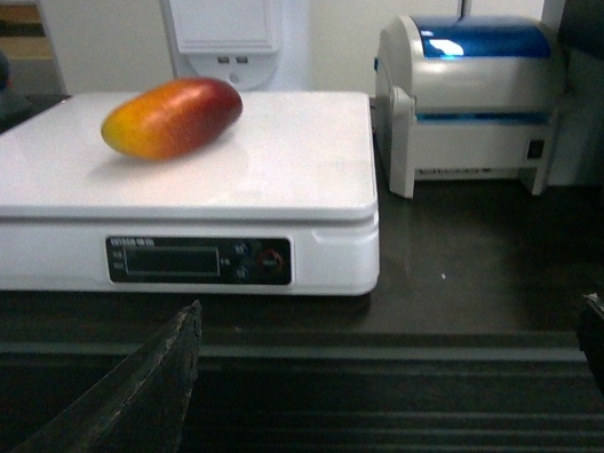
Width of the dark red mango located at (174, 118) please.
0.057 m
